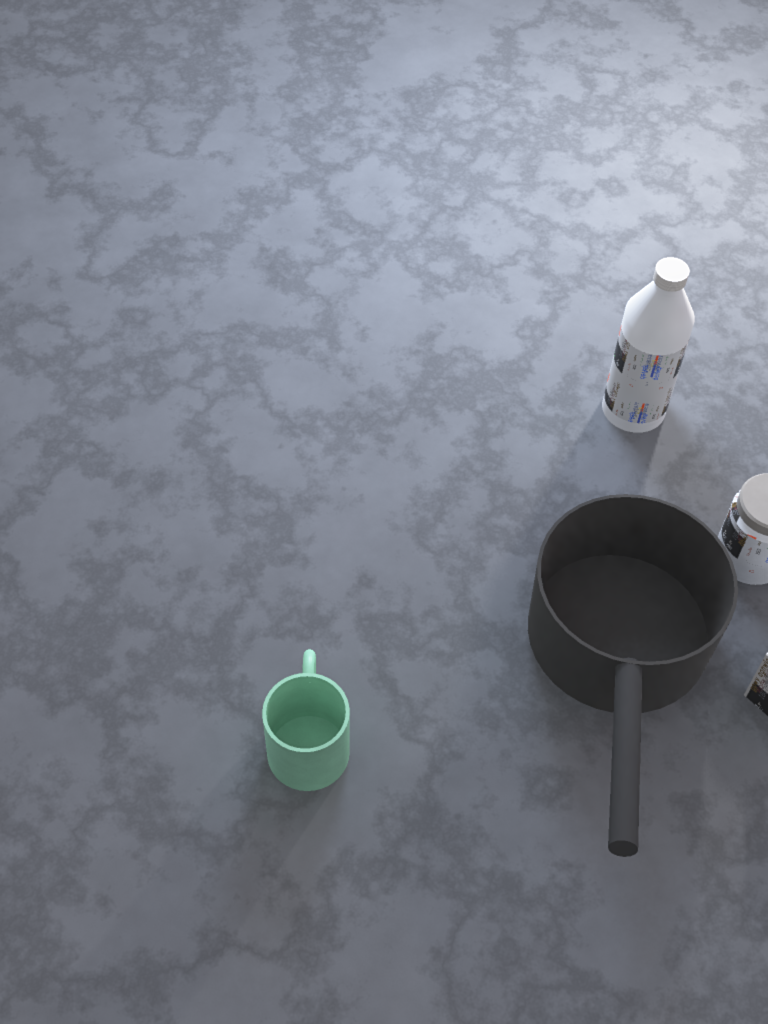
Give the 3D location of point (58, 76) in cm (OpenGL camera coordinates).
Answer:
(-40.0, 53.5, -162.7)

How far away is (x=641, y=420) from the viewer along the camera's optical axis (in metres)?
1.31

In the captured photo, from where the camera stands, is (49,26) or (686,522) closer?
(686,522)

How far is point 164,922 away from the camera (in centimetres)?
104.2

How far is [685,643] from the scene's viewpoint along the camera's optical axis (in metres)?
1.19

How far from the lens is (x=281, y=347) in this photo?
1.39m

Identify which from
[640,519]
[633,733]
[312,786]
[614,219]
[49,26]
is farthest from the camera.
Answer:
[49,26]

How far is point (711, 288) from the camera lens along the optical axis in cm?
144.7

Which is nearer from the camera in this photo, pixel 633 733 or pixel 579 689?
pixel 633 733

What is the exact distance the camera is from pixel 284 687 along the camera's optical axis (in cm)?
108.4

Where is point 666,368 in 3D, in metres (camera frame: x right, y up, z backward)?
(0.267, 0.136, -1.253)

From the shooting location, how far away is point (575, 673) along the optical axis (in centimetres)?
112.6

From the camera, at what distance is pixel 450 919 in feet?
3.44

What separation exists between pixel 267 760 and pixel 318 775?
2.31 inches

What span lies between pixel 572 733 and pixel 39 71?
3.479 ft

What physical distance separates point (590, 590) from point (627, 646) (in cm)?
6.5

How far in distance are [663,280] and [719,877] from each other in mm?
515
